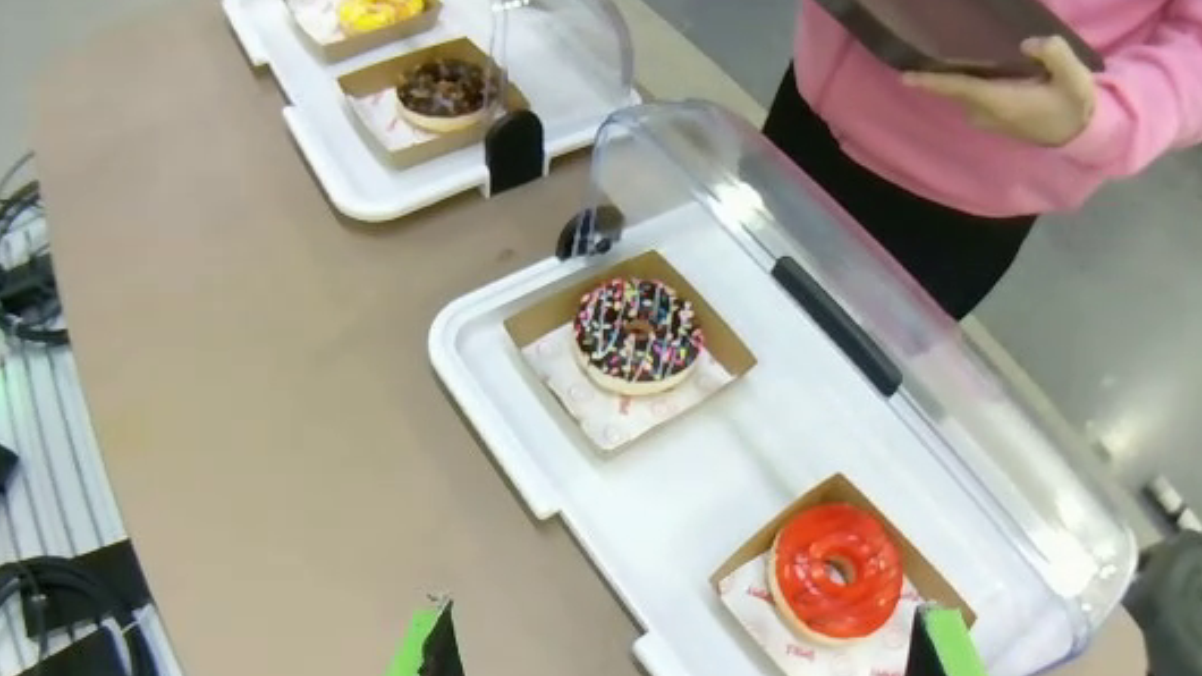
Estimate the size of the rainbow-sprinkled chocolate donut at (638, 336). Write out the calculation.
True size ≈ 9.3 cm
Edge pixels: (574, 336), (701, 336)
Size in the image = 701 - 574 = 127 px
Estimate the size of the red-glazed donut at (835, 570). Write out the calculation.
True size ≈ 9.3 cm
Edge pixels: (804, 511), (867, 637)
Size in the image = √((867 - 804)² + (637 - 511)²) = 141 px
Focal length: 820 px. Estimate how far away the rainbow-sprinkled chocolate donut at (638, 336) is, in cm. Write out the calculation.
Distance from the camera = focal length × true size / size in the image = 820 × 9.3 / 127 = 60.0 cm
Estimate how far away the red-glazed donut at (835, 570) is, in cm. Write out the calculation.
Distance from the camera = focal length × true size / size in the image = 820 × 9.3 / 141 = 54.1 cm
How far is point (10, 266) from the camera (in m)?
0.70
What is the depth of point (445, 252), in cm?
64.7
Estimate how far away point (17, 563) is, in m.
0.56
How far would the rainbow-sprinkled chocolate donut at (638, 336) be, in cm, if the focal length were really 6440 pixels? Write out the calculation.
Distance from the camera = focal length × true size / size in the image = 6440 × 9.3 / 127 = 471.6 cm
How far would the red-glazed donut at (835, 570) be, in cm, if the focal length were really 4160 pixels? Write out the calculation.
Distance from the camera = focal length × true size / size in the image = 4160 × 9.3 / 141 = 274.4 cm
